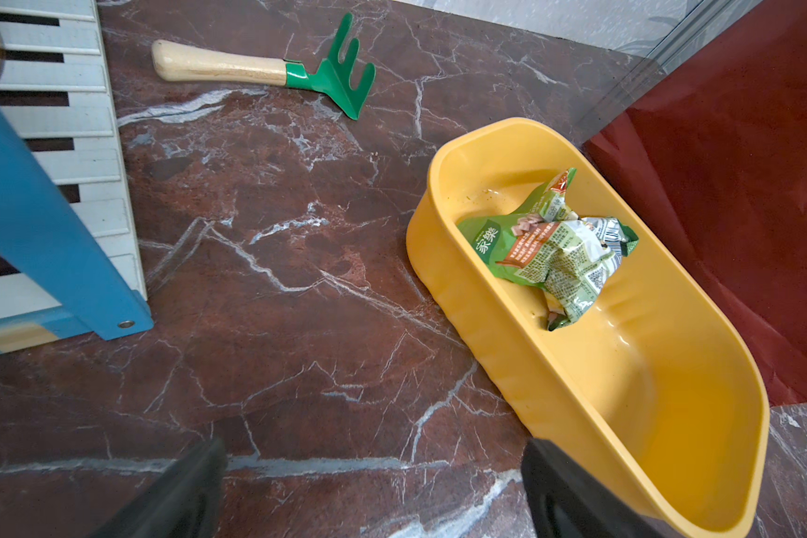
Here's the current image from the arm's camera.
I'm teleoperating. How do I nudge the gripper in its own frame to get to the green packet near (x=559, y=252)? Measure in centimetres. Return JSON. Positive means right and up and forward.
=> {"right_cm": 12.6, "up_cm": 0.7, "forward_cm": 13.4}
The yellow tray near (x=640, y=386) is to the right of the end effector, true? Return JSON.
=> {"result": true}
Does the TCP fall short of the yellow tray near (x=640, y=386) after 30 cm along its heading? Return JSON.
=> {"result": false}
